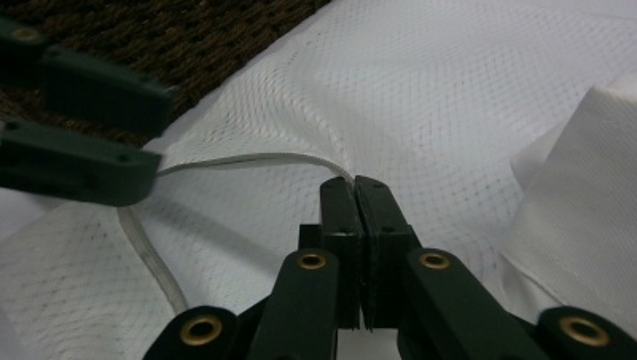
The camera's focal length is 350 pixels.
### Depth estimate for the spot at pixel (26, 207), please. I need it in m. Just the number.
0.206

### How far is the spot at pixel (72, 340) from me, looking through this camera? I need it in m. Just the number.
0.142

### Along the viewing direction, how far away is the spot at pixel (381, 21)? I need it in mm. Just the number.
299

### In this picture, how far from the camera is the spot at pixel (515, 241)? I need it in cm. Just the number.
13.9

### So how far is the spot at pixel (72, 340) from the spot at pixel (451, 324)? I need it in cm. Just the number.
15.8

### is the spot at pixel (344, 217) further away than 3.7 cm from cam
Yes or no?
yes

